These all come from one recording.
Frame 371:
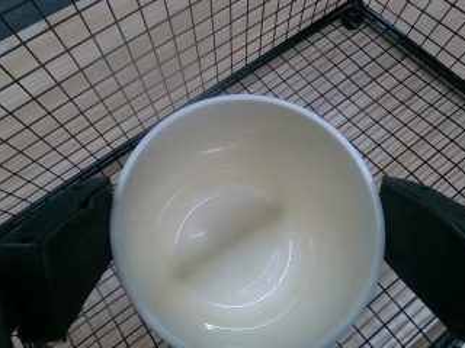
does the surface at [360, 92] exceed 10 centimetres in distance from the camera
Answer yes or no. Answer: yes
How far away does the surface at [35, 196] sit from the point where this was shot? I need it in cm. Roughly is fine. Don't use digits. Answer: twenty centimetres
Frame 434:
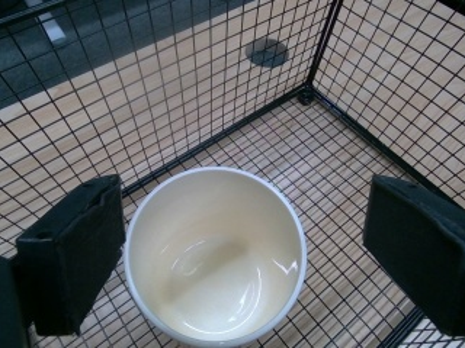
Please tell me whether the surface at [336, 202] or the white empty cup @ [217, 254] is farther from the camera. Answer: the surface at [336, 202]
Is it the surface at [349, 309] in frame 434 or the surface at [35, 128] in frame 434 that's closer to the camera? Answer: the surface at [349, 309] in frame 434
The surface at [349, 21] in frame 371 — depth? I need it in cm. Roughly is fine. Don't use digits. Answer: twenty-five centimetres
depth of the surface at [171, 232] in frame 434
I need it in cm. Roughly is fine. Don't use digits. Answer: nineteen centimetres
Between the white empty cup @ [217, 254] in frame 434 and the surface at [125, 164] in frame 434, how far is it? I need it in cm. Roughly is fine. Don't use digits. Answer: eleven centimetres
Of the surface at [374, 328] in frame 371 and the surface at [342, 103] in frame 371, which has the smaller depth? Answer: the surface at [374, 328] in frame 371
